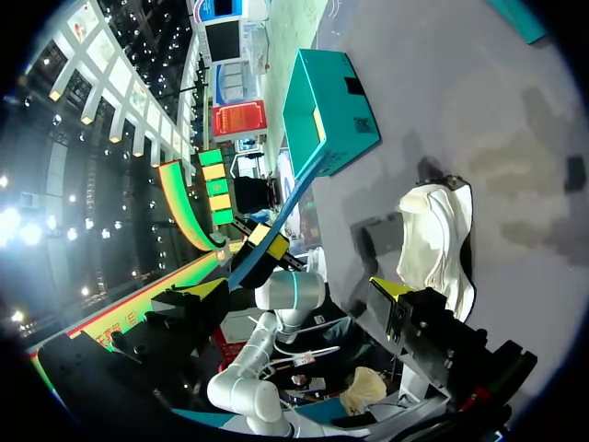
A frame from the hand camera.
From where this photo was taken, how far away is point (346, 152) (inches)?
18.5in
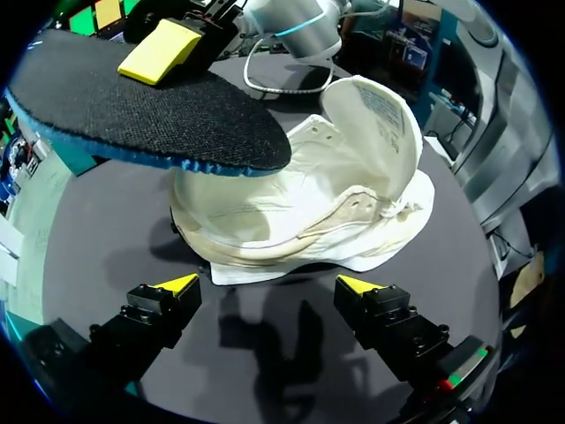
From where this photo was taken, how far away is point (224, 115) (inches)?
2.8in
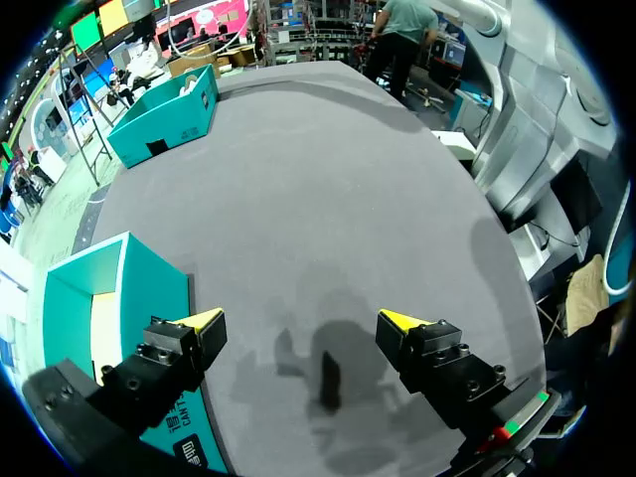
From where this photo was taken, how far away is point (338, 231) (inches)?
12.6in
